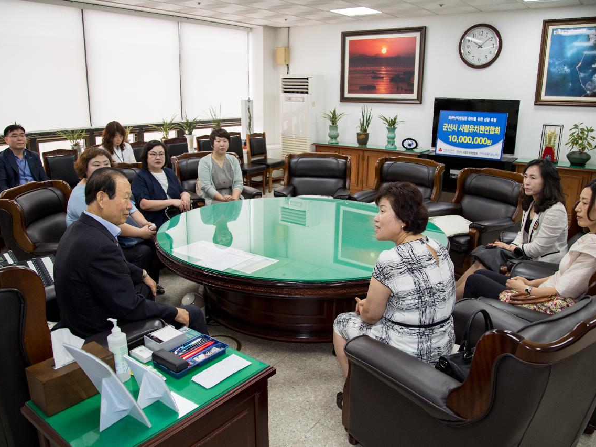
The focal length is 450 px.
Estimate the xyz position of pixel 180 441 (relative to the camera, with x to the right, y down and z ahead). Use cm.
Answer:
(-35, 65, 135)

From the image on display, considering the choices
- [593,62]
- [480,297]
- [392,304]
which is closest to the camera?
[392,304]

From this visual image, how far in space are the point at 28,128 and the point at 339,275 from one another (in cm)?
498

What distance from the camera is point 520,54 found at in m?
5.86

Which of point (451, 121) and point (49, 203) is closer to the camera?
point (49, 203)

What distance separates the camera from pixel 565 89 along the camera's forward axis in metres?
5.61

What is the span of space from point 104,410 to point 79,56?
5946mm

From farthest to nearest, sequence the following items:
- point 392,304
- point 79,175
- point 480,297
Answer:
point 79,175 → point 480,297 → point 392,304

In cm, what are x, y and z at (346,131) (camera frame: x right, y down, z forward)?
(83, -157, 771)

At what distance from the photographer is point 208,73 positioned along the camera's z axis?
305 inches

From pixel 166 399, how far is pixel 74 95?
576cm

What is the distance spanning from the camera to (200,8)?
20.1ft

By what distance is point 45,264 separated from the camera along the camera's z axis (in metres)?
2.34

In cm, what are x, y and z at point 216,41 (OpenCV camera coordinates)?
(-138, -311, 776)

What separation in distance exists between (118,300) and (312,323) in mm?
1259

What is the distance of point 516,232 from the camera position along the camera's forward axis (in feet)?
11.5

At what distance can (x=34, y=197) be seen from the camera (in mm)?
3178

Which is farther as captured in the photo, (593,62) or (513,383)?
(593,62)

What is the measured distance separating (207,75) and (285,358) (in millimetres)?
6197

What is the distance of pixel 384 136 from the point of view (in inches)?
287

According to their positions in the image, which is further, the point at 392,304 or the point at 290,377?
the point at 290,377

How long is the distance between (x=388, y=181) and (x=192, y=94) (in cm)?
426

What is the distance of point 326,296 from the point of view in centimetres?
241
